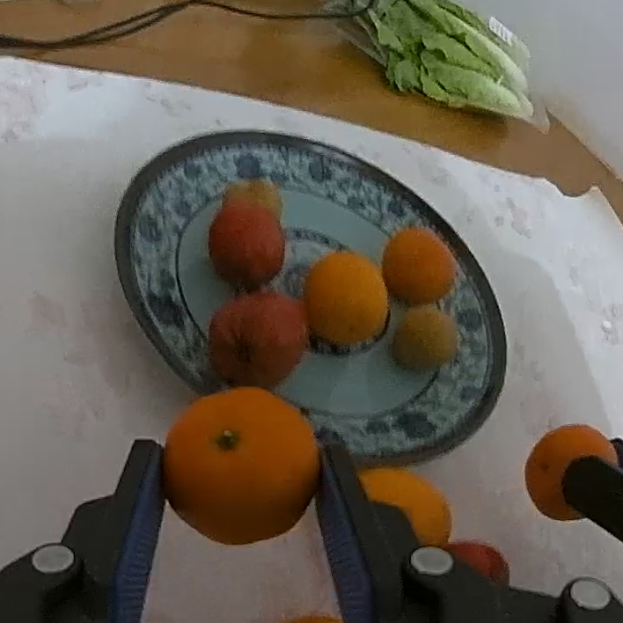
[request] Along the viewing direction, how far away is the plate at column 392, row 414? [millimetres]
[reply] 196 mm
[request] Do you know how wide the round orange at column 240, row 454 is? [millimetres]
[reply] 33 mm
